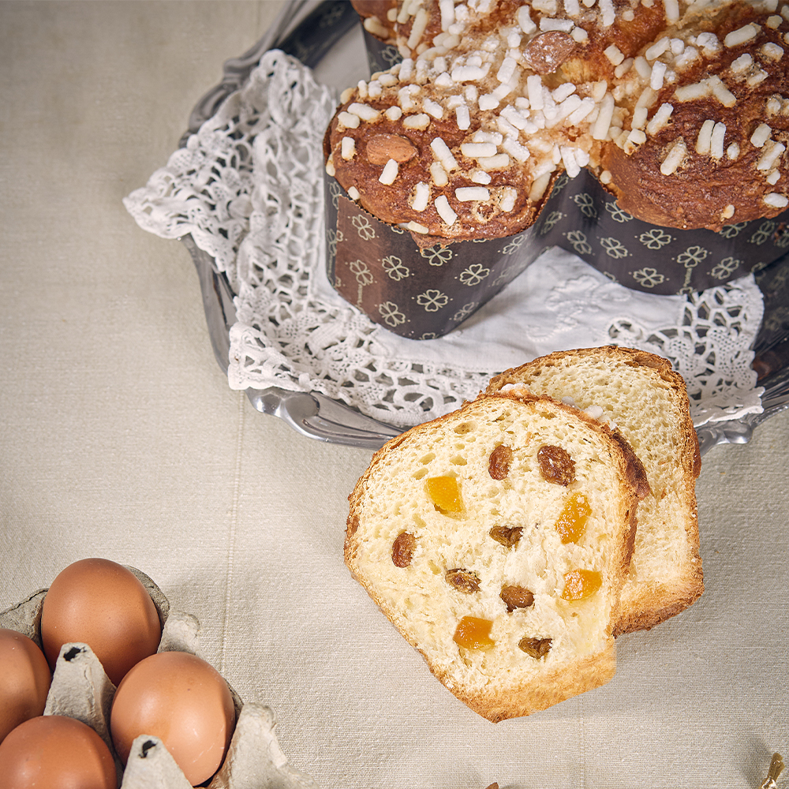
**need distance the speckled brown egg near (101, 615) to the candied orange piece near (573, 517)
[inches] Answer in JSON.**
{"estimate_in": 7}

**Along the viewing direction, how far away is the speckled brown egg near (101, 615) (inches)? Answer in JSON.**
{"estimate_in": 16}

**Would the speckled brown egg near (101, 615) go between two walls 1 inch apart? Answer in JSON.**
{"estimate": false}

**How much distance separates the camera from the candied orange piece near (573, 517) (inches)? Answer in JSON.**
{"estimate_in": 18}

